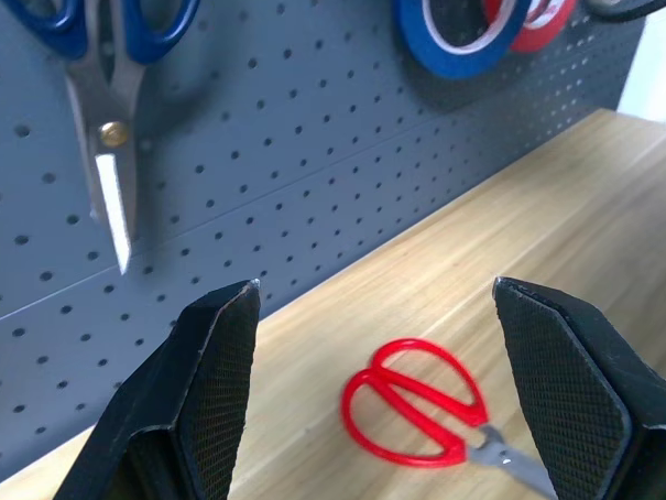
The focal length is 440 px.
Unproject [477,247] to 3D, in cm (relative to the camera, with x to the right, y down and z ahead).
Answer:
(13.1, -0.2, 39.2)

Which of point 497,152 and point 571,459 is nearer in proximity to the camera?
point 571,459

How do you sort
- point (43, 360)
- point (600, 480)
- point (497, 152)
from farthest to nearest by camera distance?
point (497, 152) → point (43, 360) → point (600, 480)

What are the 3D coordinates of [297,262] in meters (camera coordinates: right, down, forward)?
(-0.030, 0.011, 0.368)

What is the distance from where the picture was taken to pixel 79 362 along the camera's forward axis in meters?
0.280

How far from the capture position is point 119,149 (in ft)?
0.658

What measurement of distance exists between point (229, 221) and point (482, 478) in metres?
0.224

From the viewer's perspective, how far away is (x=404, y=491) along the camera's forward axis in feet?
0.766

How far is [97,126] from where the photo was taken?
190 millimetres

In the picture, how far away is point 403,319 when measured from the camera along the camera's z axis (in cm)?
33.2

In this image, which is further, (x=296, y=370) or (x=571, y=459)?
(x=296, y=370)

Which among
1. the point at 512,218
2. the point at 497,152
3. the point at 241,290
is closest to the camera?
the point at 241,290

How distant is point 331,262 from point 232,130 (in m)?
0.163

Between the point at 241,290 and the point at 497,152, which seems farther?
the point at 497,152

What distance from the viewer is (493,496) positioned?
227mm

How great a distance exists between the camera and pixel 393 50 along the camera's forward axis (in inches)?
12.76

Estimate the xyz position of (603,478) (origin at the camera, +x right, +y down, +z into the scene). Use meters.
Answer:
(0.040, 0.034, 0.062)

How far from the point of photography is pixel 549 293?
8.6cm

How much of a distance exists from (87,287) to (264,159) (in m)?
0.138

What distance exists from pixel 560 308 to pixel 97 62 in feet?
0.635

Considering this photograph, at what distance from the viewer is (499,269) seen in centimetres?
36.8

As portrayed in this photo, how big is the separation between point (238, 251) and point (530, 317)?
0.259 metres

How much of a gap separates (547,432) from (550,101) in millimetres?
550
